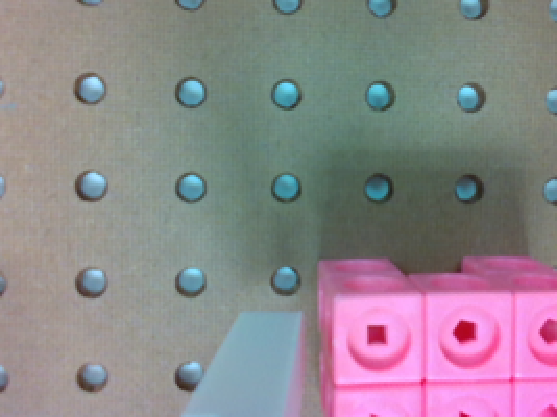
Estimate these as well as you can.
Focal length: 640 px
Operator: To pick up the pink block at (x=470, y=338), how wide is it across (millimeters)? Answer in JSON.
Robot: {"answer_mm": 19}
